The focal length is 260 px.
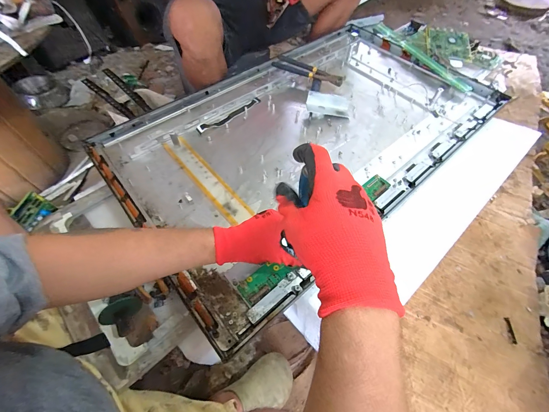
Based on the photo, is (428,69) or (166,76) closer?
(428,69)

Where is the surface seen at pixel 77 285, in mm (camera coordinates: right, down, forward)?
(-234, 95, 306)

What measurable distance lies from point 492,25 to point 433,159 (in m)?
1.77

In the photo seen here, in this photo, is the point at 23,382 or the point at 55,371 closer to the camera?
the point at 23,382

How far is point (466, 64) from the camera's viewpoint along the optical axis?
90.5 centimetres

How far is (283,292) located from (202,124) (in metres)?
0.47

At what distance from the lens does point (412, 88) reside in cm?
79.0

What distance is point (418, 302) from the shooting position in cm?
74.0

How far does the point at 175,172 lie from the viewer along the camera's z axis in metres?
0.61

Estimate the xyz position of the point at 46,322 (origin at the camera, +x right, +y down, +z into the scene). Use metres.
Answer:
(-0.363, 0.185, 0.410)

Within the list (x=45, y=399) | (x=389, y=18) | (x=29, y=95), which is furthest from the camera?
(x=389, y=18)

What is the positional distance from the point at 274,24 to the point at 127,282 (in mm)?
1014

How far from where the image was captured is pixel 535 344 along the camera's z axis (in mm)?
702

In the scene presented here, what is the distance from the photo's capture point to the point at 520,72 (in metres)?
1.31

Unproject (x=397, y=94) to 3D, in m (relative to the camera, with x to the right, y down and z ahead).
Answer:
(0.370, -0.337, 0.776)

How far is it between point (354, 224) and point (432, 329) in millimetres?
703

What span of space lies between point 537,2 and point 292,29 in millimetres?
1976

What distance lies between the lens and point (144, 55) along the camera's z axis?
4.734ft

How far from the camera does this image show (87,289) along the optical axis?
1.030 ft

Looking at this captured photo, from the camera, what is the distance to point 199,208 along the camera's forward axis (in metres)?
0.55

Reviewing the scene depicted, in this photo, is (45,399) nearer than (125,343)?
Yes

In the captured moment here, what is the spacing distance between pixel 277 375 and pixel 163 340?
11.35 inches

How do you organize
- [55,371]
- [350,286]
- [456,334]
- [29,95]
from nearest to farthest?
[350,286] < [55,371] < [456,334] < [29,95]
